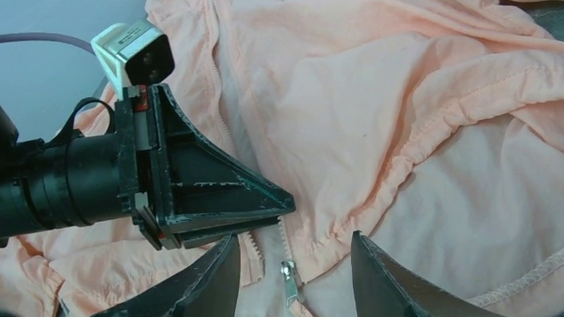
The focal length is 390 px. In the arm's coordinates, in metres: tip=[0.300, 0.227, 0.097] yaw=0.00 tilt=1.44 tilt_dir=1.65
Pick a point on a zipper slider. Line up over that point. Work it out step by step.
Zipper slider: at (289, 273)
Where the gripper would land: (377, 296)
Gap right in the image ≈ -0.059 m
Gap up in the image ≈ 0.024 m
Image right, in the arm's axes = (cos(yaw), sin(yaw)) = (cos(0.00), sin(0.00)) = (1.000, 0.000)
Image up, in the arm's axes = (-sin(yaw), cos(yaw)) = (0.000, 1.000)
Move = gap right × image right + gap up × image up = -0.059 × (1.000, 0.000) + 0.024 × (0.000, 1.000) = (-0.059, 0.024) m
New position = tip + move = (0.300, 0.227) + (-0.059, 0.024) = (0.241, 0.251) m
Length of the move = √((-0.059)² + 0.024²) = 0.064 m
Lined up before the move (within 0.02 m)? 0.064 ≥ 0.02, so no
